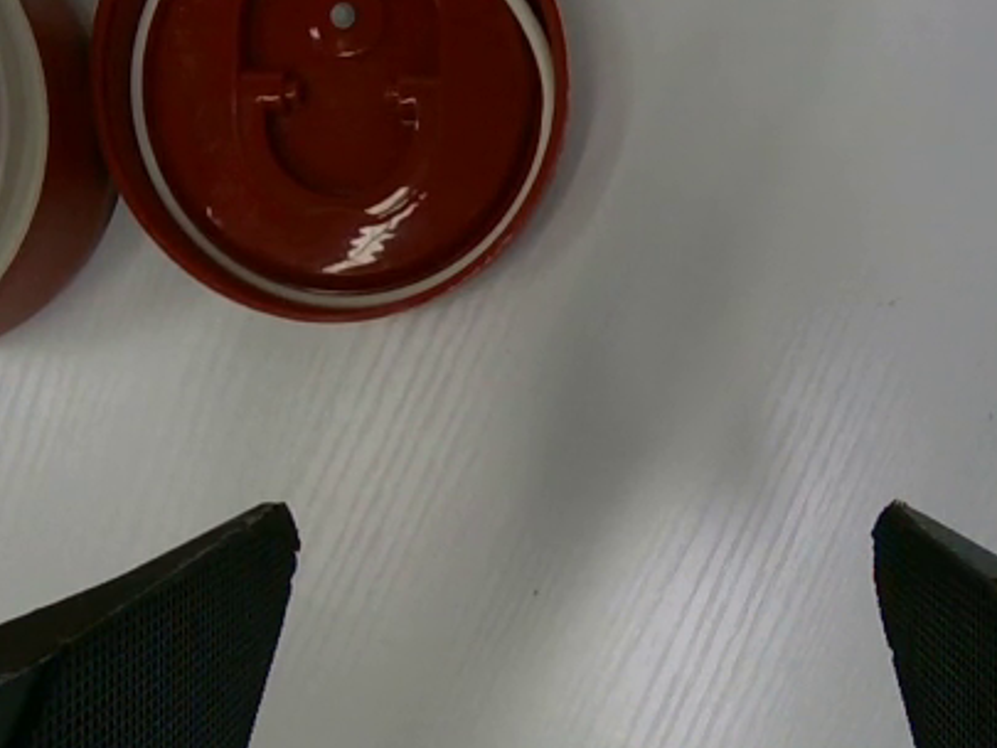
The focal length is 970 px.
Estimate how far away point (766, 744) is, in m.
0.263
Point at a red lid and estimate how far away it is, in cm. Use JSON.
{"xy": [331, 47], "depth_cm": 24.0}
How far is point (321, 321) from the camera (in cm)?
24.6
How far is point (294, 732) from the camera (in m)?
0.267
